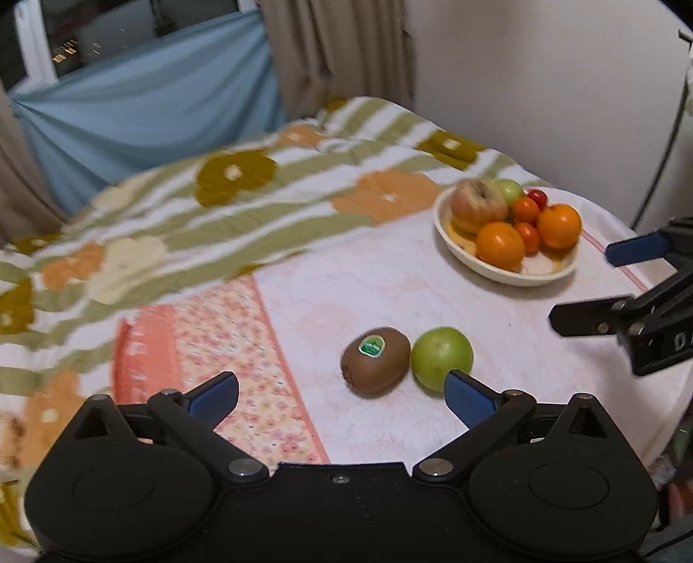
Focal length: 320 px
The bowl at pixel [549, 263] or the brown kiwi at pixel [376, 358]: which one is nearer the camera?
brown kiwi

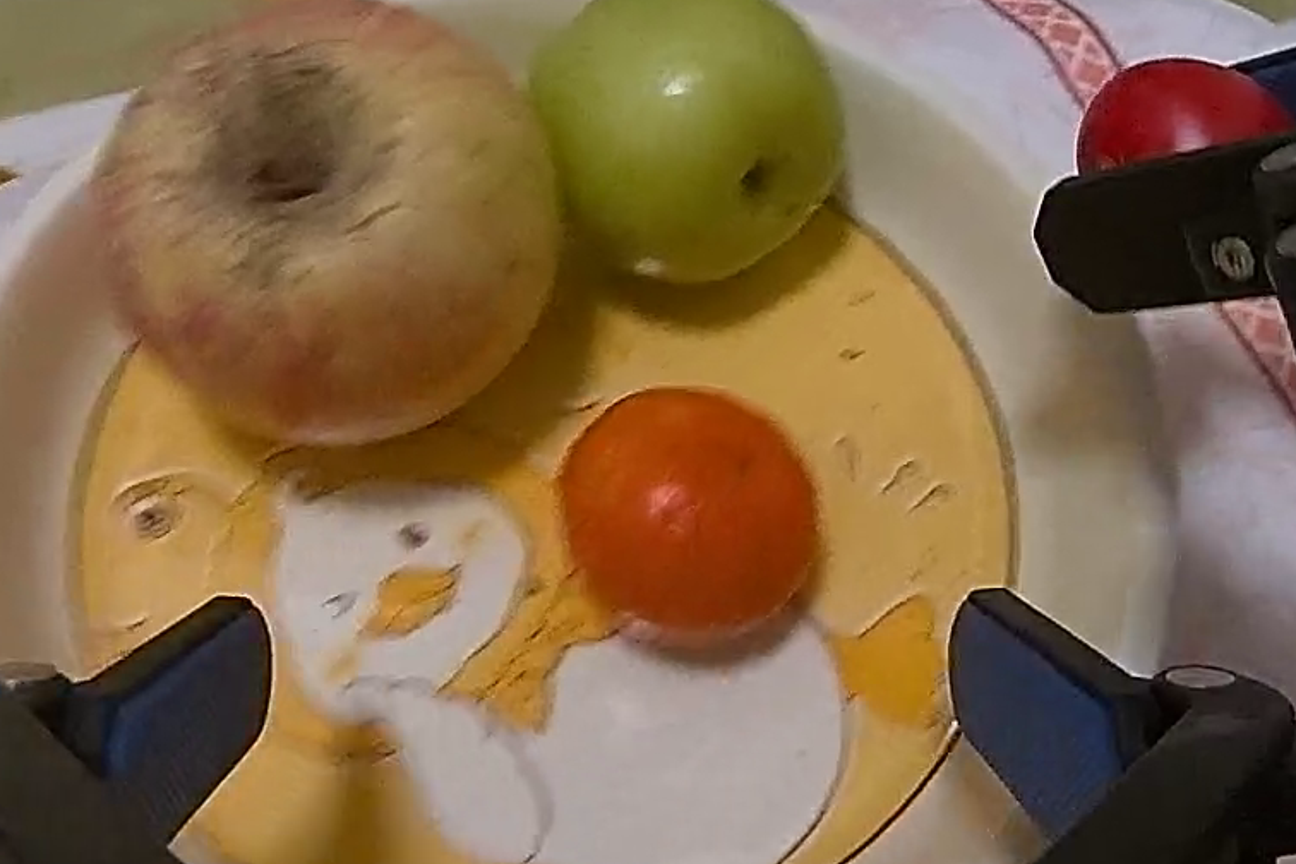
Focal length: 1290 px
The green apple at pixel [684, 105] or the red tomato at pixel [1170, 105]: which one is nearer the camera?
red tomato

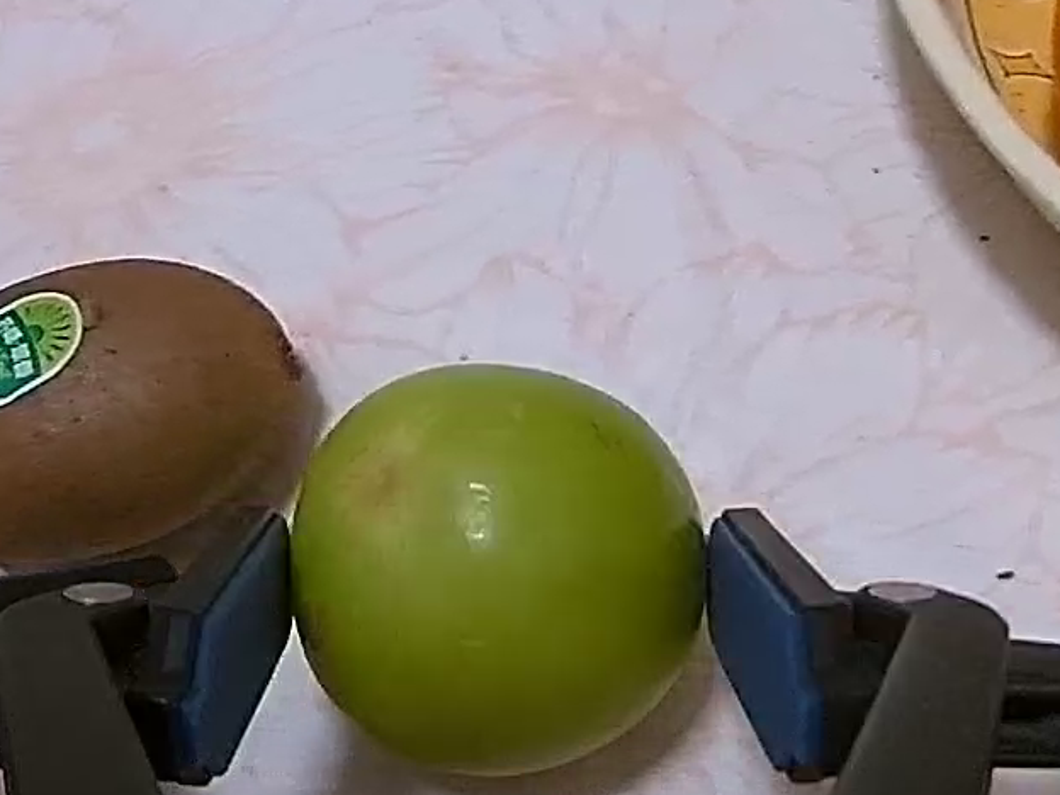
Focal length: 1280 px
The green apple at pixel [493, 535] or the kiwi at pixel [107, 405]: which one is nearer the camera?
green apple

